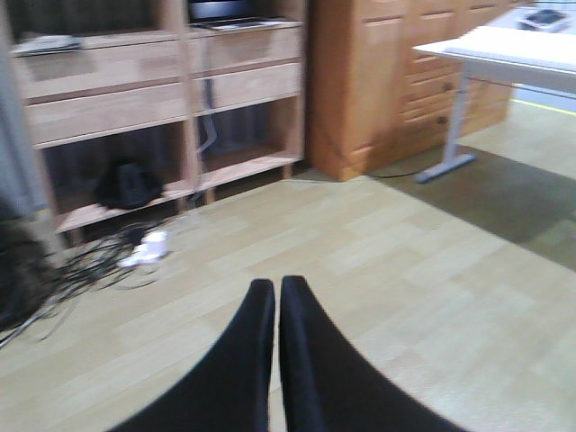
**Question:** how far away is the point at (478, 306) from the point at (459, 306)
(Unit: feet)
**Answer:** ~0.2 feet

**Question:** For the point at (504, 174) and the point at (470, 53), whose distance to the camera is larger?
**Answer:** My answer is the point at (504, 174).

**Question:** Depth of the point at (309, 16) minus depth of the point at (459, 306) (feet)?
**Answer:** It's 2.1 feet deeper.

**Question:** i need the depth for the point at (111, 279)
(Unit: feet)
**Answer:** Close to 5.3 feet.

**Question:** Tell me how far into the scene the point at (544, 133) sits, measured from the camera. (Unit: feet)
**Answer:** I'd say 9.0 feet.

**Question:** How distant is the point at (470, 53) from the point at (504, 174) (feet)?
**Answer:** Just about 2.5 feet.

**Question:** Distance of the point at (478, 306) from the lens (feet)?
**Answer:** I'd estimate 4.8 feet.

**Question:** How far is the point at (111, 279) away from the point at (309, 16) (feet)?
**Answer:** About 4.7 feet.

